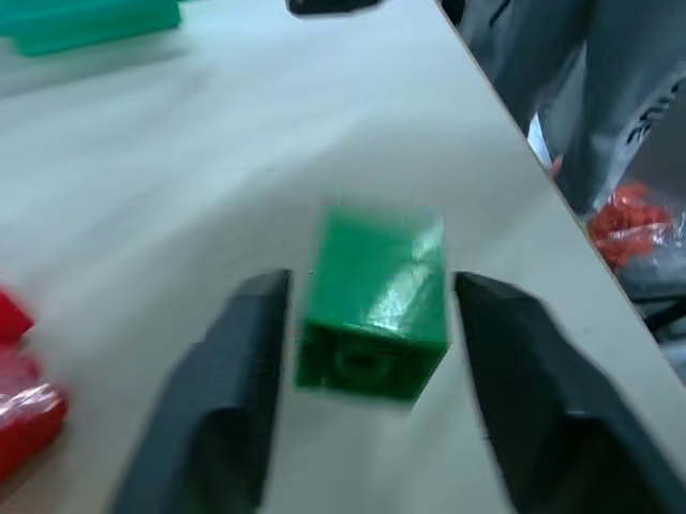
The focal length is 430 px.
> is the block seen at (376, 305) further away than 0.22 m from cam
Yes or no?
No
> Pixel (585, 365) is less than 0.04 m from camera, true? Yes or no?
No
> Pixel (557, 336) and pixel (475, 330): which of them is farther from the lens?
Pixel (475, 330)
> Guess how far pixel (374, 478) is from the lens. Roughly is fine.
0.11 m
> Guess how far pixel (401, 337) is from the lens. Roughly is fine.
0.09 m
